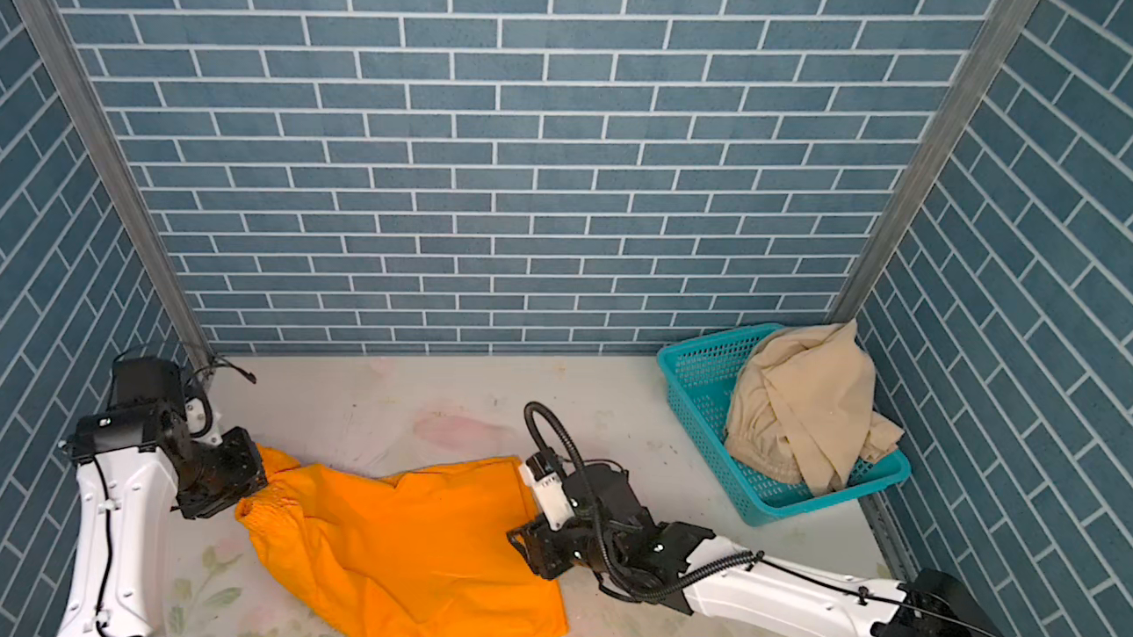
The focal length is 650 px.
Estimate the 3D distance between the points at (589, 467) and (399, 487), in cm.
41.0
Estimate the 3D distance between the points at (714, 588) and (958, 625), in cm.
17.9
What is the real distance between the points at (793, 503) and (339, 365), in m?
0.824
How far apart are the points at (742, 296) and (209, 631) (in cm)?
104.2
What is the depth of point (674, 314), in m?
1.216
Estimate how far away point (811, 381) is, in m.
1.014
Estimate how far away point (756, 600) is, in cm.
55.3
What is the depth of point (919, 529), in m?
1.008
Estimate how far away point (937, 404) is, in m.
0.958
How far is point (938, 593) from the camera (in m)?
0.470
